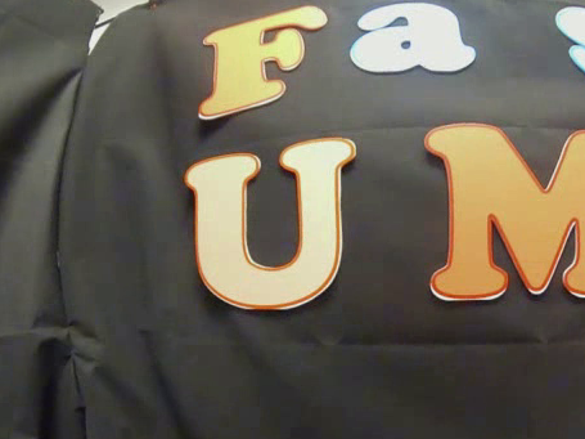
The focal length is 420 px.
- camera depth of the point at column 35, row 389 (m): 0.615
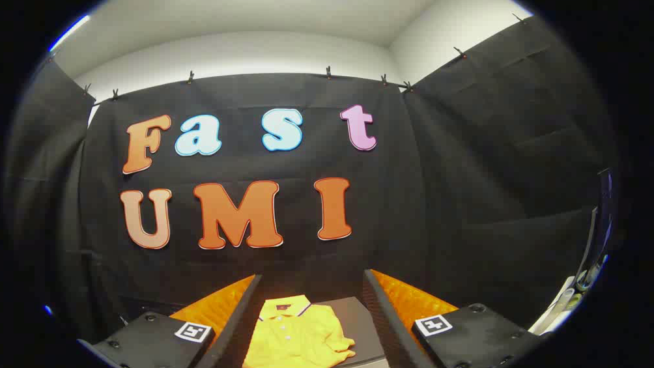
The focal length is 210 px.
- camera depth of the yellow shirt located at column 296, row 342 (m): 0.397
